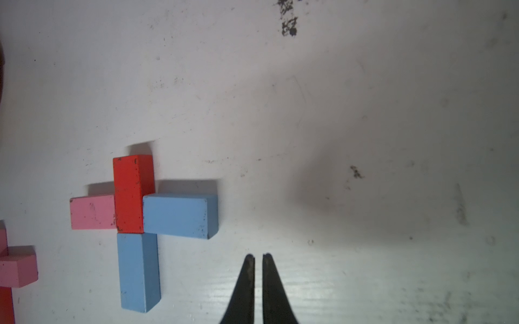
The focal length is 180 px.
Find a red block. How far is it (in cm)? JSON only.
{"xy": [134, 179], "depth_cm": 15.2}
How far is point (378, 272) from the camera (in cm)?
11.2
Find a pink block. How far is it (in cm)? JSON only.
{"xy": [92, 211], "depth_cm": 16.7}
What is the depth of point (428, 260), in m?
0.104
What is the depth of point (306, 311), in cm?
12.5
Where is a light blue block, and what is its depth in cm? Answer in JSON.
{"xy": [137, 251], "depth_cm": 15.1}
